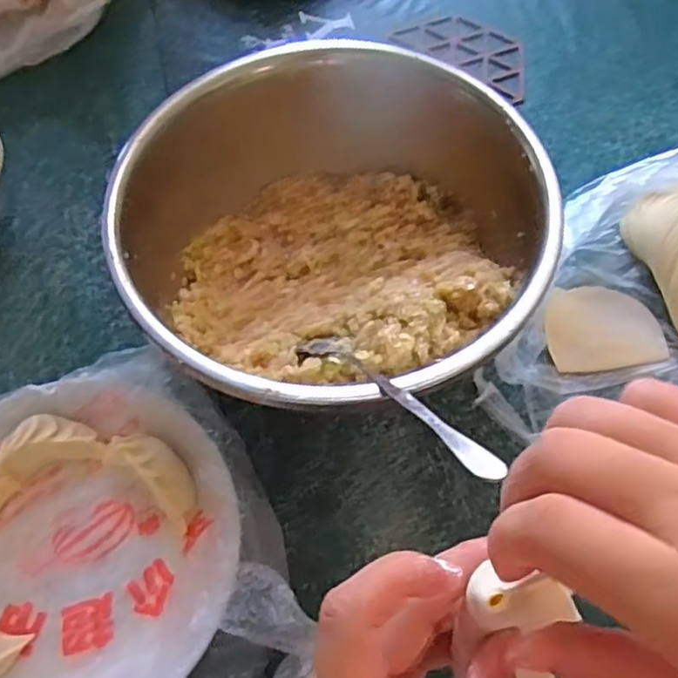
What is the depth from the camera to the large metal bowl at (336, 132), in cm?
43.4
